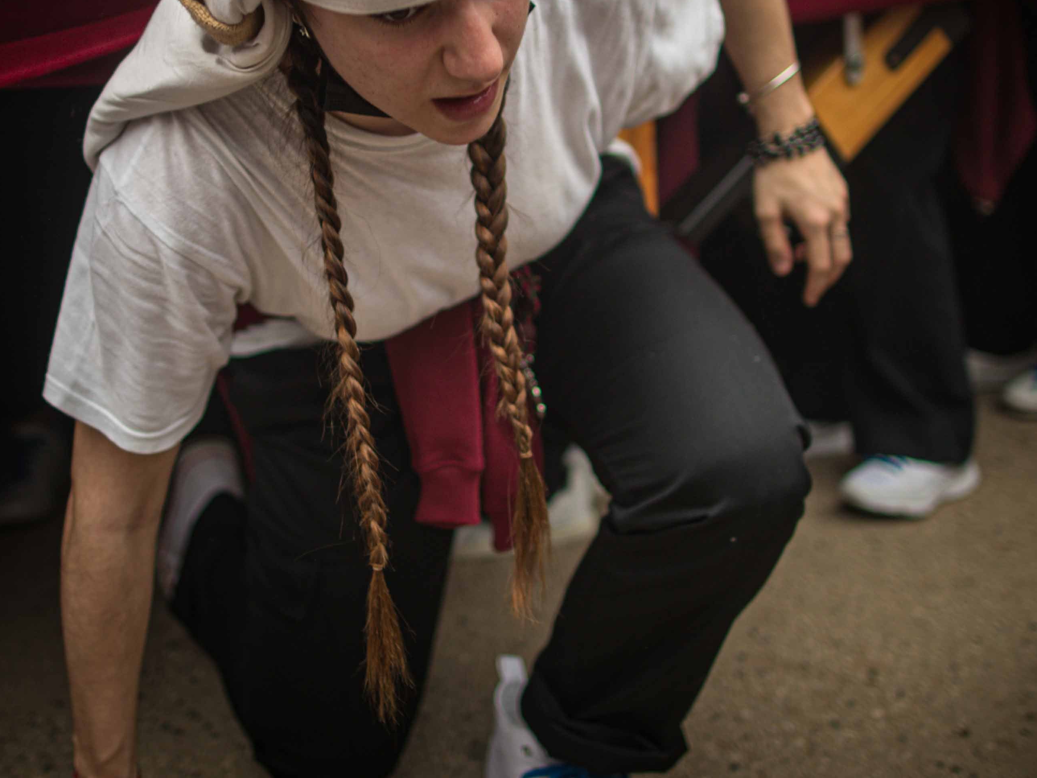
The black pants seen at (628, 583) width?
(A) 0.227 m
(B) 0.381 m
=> (B) 0.381 m
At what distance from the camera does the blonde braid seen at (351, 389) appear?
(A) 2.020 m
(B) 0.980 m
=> (B) 0.980 m
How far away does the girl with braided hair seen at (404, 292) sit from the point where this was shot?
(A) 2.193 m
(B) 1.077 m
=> (B) 1.077 m
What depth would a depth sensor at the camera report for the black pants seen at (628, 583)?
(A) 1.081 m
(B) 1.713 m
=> (A) 1.081 m
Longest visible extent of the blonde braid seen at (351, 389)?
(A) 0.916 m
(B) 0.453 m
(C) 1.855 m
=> (B) 0.453 m
